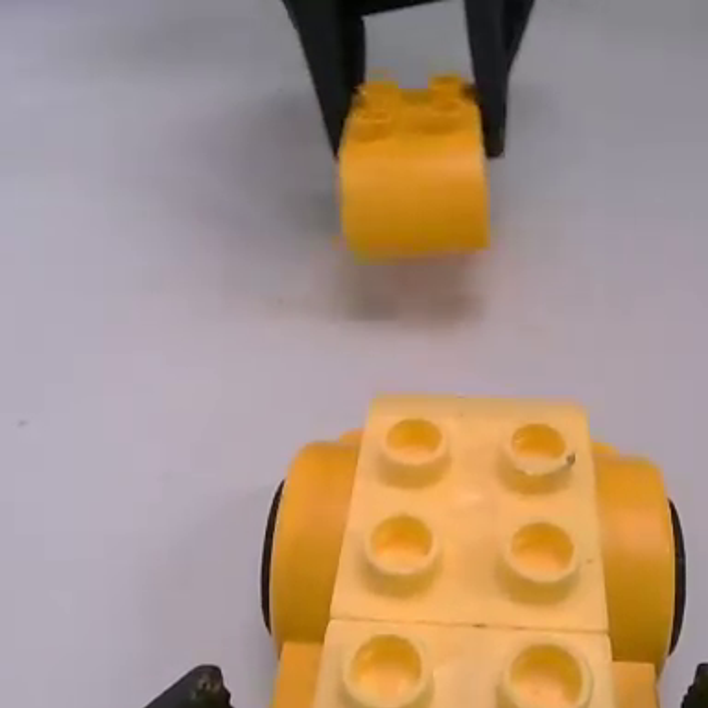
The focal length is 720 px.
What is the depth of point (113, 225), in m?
0.209
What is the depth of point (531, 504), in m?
0.090
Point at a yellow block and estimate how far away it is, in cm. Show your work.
Pixel: (410, 152)
Edges: (340, 172), (483, 162)
Span in pixels = √((483 - 340)² + (172 - 162)²) = 143 px
Physical span ≈ 3.1 cm
Distance from the camera = focal length × physical span / span in pixels = 720 × 3.1 / 143 = 15.6 cm
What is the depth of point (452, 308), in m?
0.184
